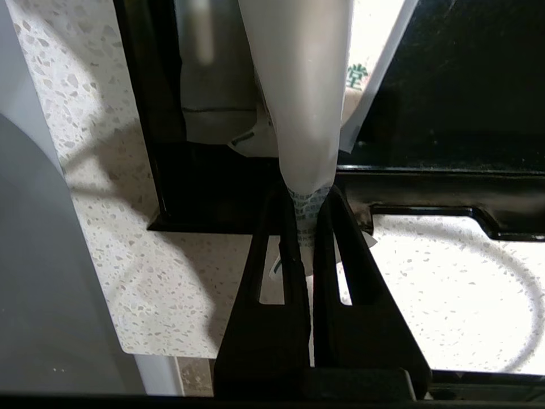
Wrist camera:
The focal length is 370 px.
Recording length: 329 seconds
Distance of the spot at 476,184 from camera < 80 mm? True or false?
Answer:
false
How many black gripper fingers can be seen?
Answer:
Two
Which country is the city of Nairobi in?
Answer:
Kenya
Depth of the spot at 477,156 from the viewer?
Answer:
~163 mm
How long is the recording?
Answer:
329 seconds
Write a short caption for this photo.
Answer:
Robot gripper over a speckled counter
the spot at 437,360 vs the spot at 52,251, which is further away
Answer:
the spot at 52,251
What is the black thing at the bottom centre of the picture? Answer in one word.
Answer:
Gripper
